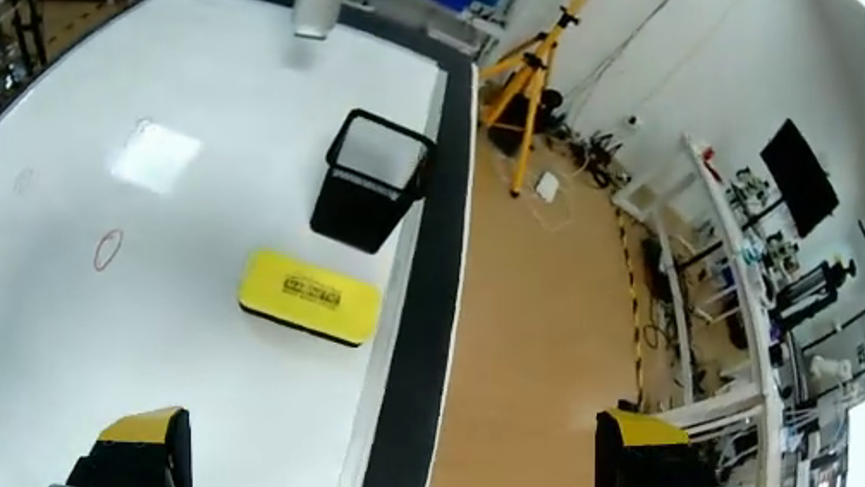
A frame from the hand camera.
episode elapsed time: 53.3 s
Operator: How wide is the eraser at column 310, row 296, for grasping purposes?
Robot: 2.0 inches.
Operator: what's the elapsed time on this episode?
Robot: 53.3 s
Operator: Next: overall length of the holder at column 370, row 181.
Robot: 4.6 inches.
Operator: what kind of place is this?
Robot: a robotics lab or workshop
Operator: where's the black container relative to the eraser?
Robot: The black container is next to the yellow eraser, just beyond it in the view.
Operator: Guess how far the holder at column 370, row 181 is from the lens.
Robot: 10.3 inches.
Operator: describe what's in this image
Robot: A wrist-camera view of a white tabletop with a yellow eraser and a black open container near its dark edge, with a cluttered lab and a yellow tripod beyond and two black-and-yellow gripper fingers at the bottom.
